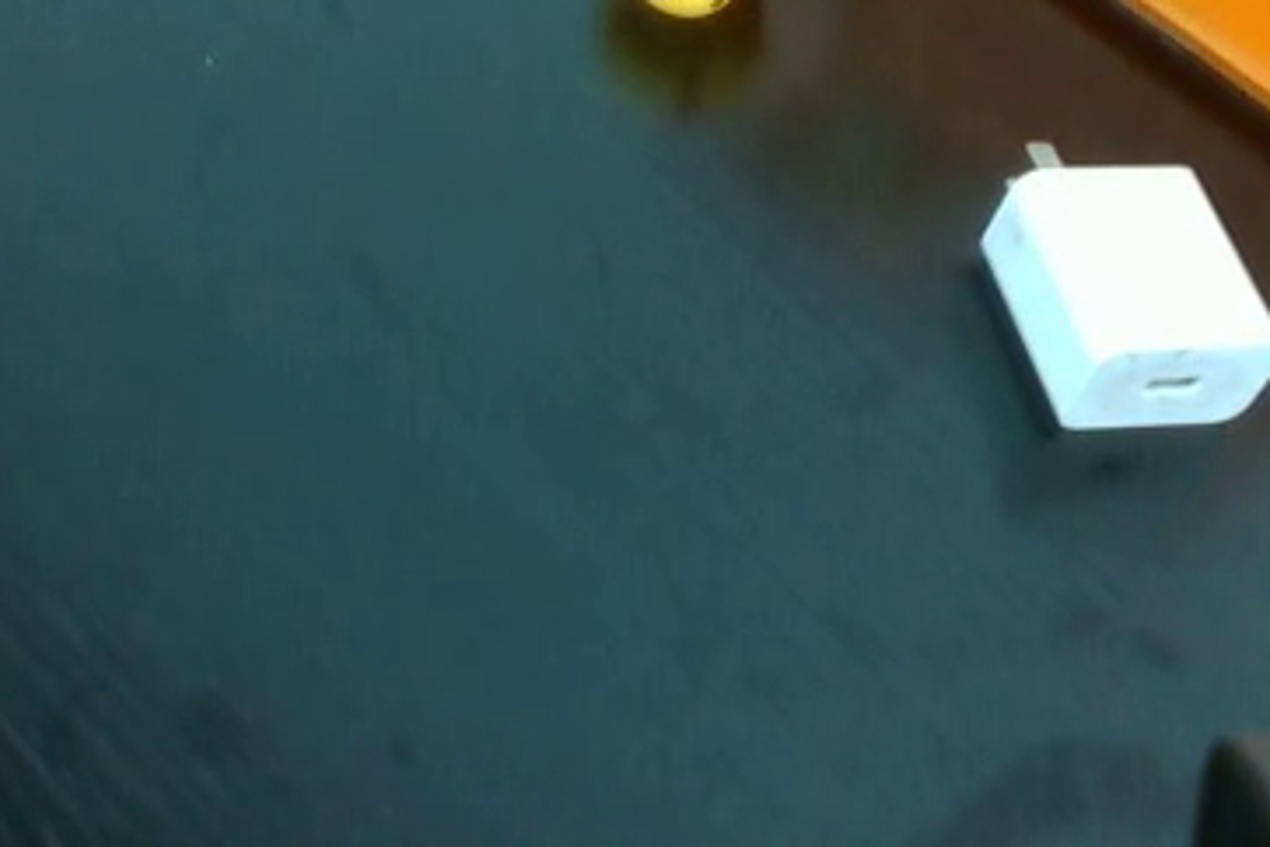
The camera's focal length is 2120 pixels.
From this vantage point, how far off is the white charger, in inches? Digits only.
18.2
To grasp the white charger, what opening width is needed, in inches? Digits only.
2.1
